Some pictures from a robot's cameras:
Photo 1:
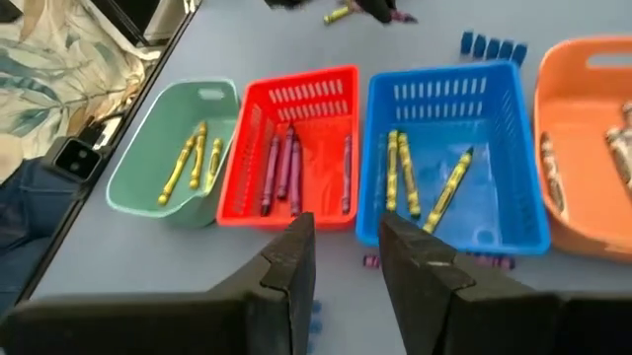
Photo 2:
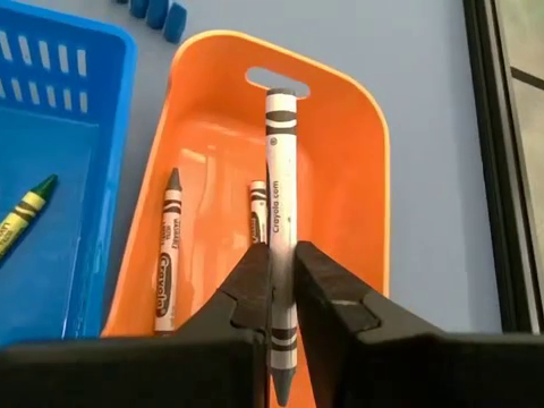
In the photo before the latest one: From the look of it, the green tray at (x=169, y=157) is 36 cm from the camera.
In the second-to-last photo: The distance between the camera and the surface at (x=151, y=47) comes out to 206 cm.
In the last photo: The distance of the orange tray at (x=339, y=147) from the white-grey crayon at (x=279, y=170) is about 11 cm.
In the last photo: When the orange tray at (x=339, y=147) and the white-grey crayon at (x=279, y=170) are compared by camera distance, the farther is the orange tray.
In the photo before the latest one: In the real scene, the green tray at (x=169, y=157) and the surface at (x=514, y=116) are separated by 34 cm, point to point.
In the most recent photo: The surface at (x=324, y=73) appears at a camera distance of 18 cm.
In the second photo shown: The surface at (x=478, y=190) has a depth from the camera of 28 cm.
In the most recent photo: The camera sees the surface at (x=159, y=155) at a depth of 16 cm.
